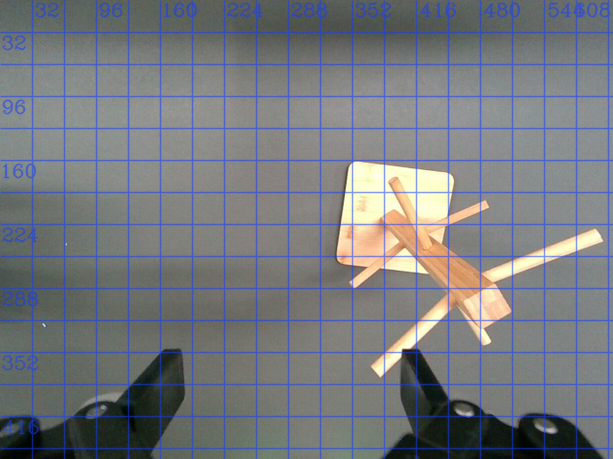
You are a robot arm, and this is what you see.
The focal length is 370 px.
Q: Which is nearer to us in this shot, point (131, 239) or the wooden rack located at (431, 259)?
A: The wooden rack located at (431, 259).
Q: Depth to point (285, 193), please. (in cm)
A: 58 centimetres.
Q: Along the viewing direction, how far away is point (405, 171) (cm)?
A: 57 centimetres.
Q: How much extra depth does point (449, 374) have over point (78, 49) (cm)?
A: 9 centimetres.
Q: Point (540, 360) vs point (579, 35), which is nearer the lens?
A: Point (579, 35).
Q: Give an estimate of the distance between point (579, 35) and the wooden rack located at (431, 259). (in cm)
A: 46 centimetres.
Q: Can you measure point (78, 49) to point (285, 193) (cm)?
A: 37 centimetres.
